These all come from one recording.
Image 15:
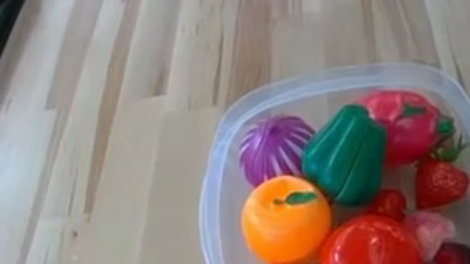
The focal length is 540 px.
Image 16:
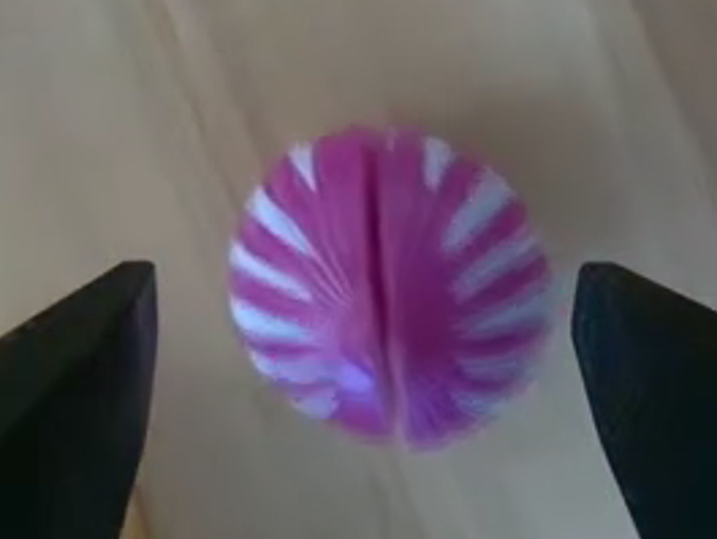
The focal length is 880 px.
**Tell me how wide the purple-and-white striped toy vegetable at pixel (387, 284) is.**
Approximately 4.9 centimeters.

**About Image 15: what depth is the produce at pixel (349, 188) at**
It's roughly 30.3 centimeters from the lens.

